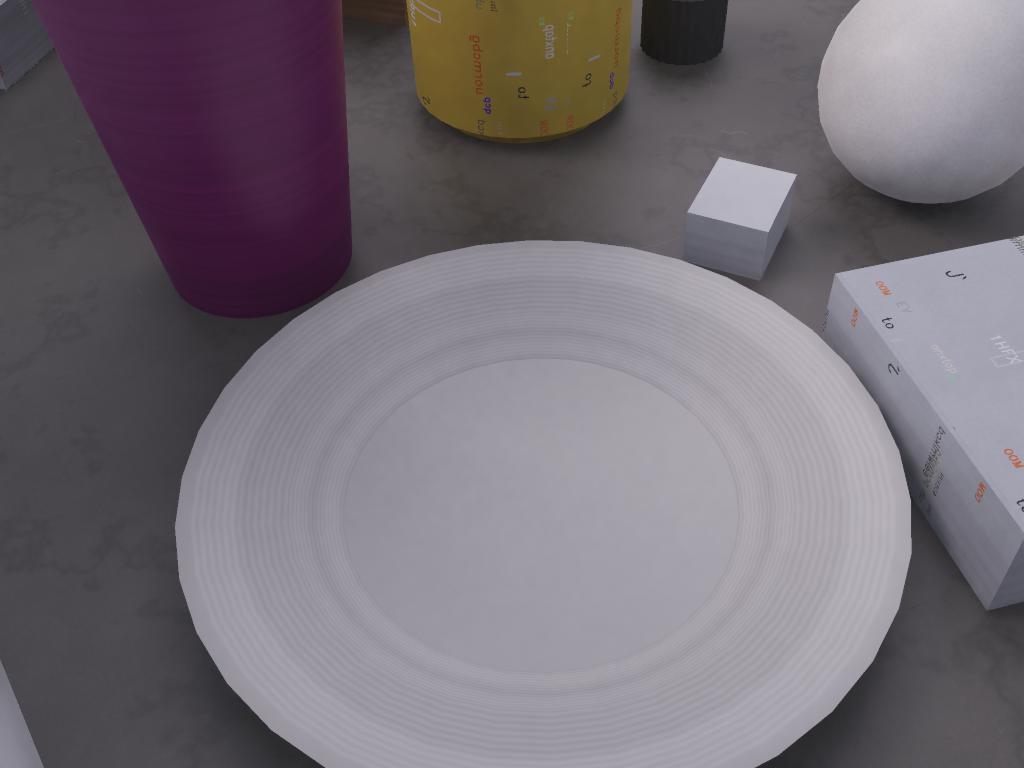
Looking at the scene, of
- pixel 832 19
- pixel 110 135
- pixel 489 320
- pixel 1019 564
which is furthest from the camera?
pixel 832 19

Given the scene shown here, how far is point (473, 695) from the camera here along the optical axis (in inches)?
8.28

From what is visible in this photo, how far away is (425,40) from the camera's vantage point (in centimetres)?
34.2

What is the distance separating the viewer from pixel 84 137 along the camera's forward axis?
37.0 centimetres

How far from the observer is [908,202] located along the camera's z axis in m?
0.33

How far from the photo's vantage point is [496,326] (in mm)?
284

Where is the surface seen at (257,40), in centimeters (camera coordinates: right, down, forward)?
(-5.6, -7.6, 24.0)

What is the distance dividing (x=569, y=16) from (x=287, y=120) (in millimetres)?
107

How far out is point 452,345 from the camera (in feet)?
0.92

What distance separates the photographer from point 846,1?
0.42m

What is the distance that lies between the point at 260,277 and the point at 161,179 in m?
0.04

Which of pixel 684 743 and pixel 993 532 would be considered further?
pixel 993 532

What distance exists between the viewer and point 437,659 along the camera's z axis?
0.721 feet

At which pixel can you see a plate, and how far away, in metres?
(543, 518), 0.245 metres

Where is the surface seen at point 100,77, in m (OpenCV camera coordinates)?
(-0.093, -0.069, 0.244)

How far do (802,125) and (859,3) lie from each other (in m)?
0.06

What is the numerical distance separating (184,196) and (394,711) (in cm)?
13.8

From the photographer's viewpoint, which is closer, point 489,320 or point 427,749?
point 427,749
